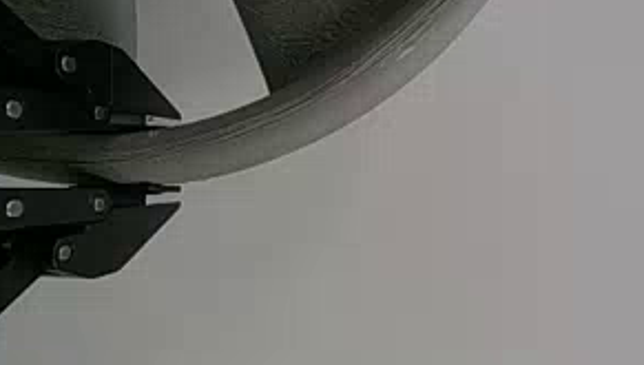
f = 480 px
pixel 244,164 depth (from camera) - 13 cm
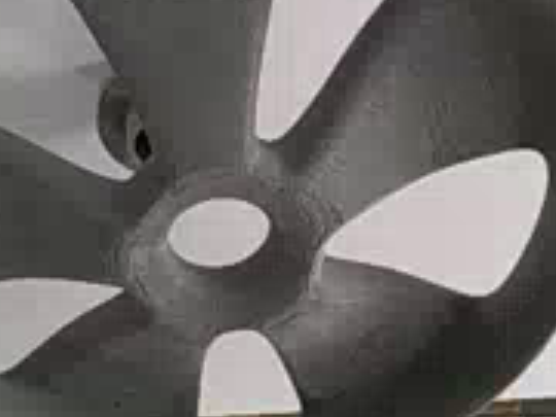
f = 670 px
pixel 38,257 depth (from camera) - 25 cm
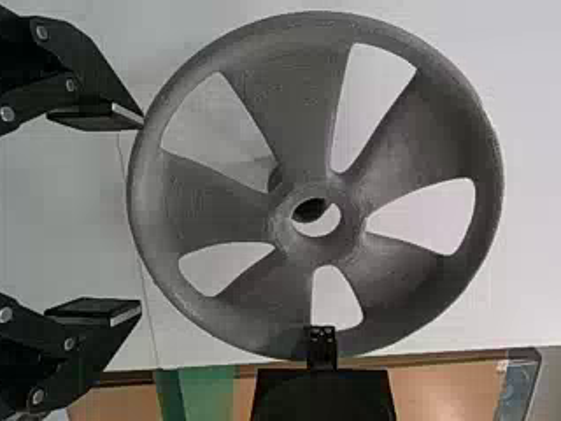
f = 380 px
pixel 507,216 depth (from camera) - 47 cm
